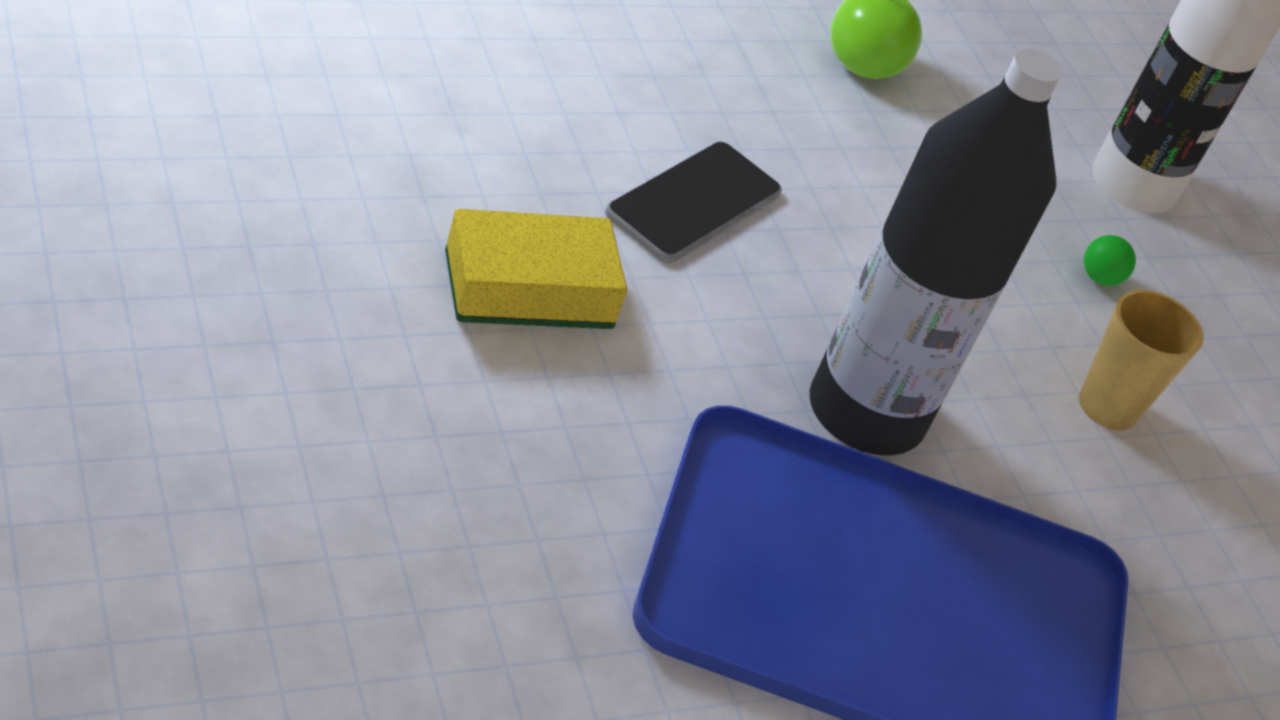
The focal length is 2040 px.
Which is the more distant of the bottle near x=940, y=263 and the ball near x=1109, y=260? Answer in a sentence.
It would be the ball.
Can you tell me which is farther away, the spot at x=805, y=649 or the phone near x=693, y=201? Answer in a sentence.
The phone near x=693, y=201 is deeper.
Length of the straight line joining the sponge near x=534, y=269 and the spot at x=853, y=665 (m)? Answer in a sentence.
I'd say 0.35 metres.
The sponge near x=534, y=269 is how far from the camera (m)? Answer in a sentence.
It's roughly 1.39 metres from the lens.
Distance from the phone near x=693, y=201 to the spot at x=805, y=649 (m)? Tell me briefly.
Somewhere around 0.40 metres.
